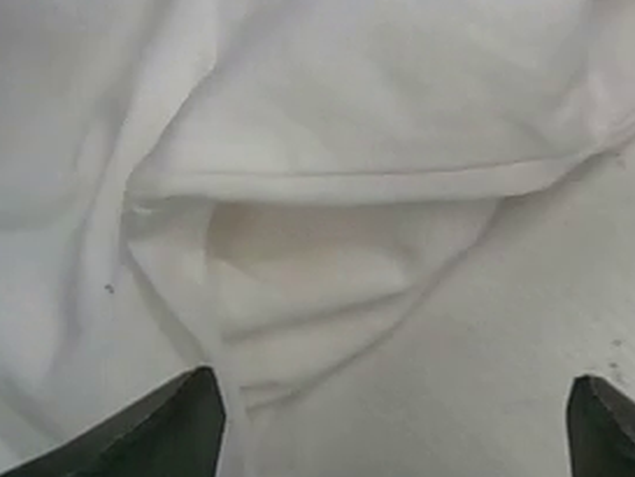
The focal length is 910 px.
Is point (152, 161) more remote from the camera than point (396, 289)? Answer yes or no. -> no
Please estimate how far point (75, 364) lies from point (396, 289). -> 8.0 cm
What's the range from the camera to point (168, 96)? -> 21.7 cm
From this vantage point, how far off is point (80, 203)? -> 22.5 cm
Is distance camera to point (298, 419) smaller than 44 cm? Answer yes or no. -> yes
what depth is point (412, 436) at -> 23.2 cm
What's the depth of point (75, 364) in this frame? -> 21.2 cm
